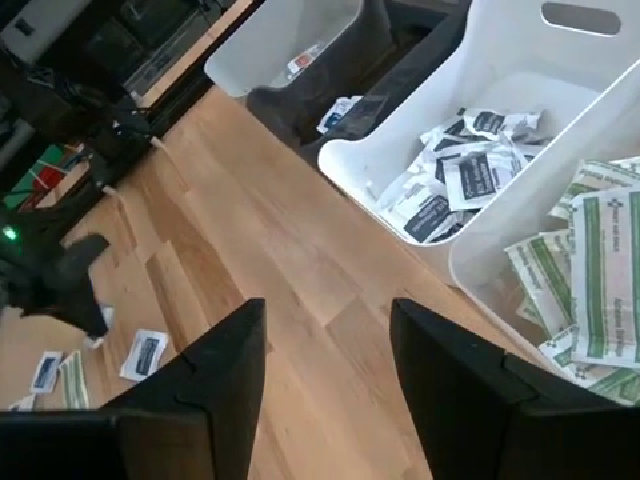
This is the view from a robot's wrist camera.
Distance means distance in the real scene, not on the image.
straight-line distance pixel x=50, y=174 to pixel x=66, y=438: 0.969 metres
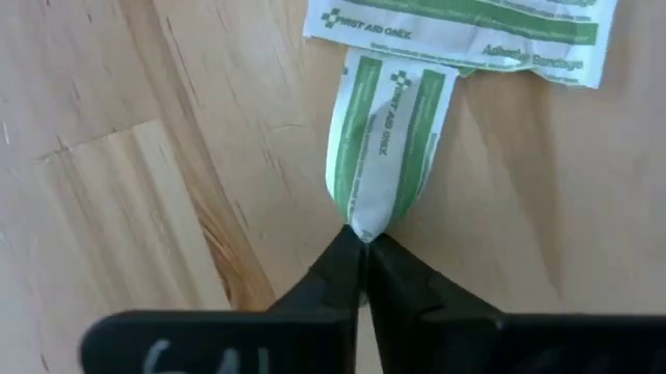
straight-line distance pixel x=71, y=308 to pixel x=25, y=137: 0.044 metres
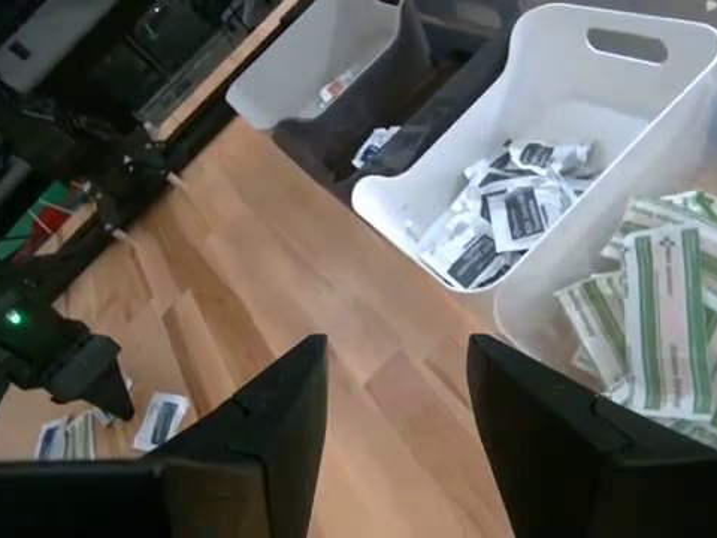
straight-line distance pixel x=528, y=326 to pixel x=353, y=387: 0.144 metres
